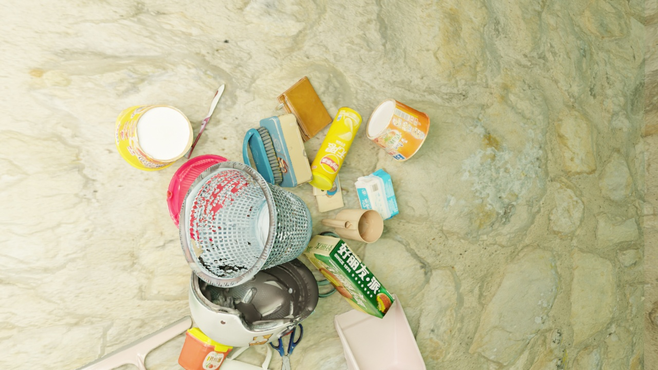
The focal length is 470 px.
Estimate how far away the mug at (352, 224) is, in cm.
119.6
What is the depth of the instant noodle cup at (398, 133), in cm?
126.0
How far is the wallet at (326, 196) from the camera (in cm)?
120.2
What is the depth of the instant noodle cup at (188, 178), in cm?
101.4
